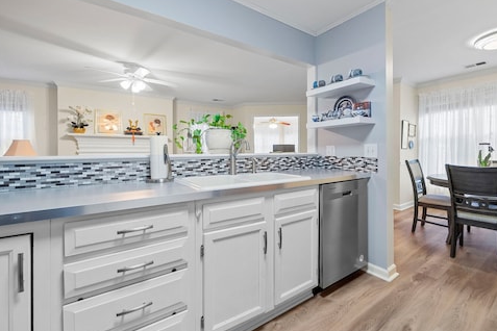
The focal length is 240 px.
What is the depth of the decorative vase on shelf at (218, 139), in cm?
188.0
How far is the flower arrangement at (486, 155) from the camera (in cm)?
294.9
